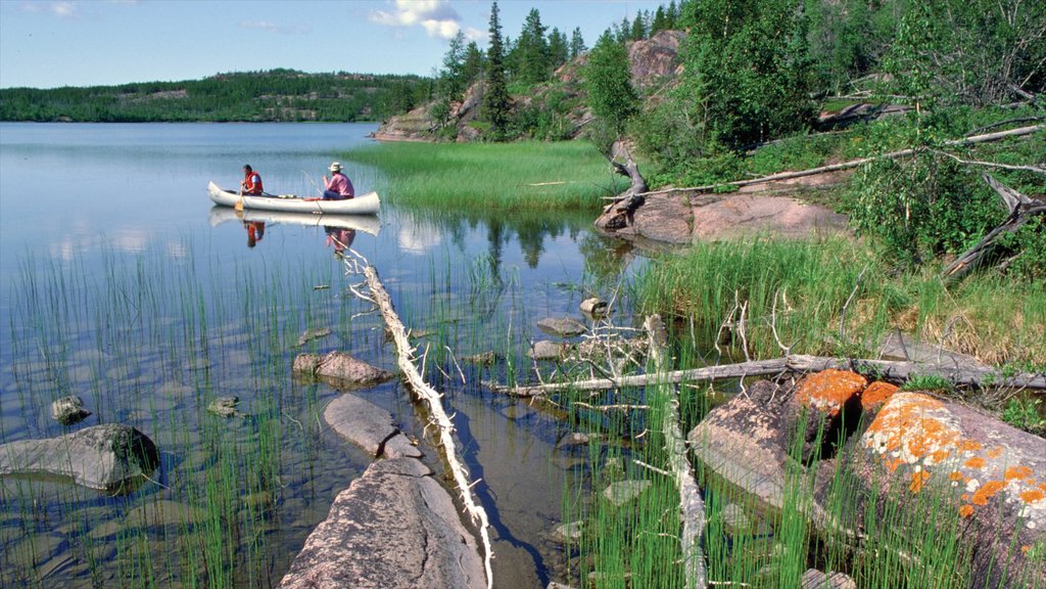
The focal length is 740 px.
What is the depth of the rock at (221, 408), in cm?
668.0
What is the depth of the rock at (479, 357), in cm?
799.2
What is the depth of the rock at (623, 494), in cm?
512.5
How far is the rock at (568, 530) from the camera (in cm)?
486.9
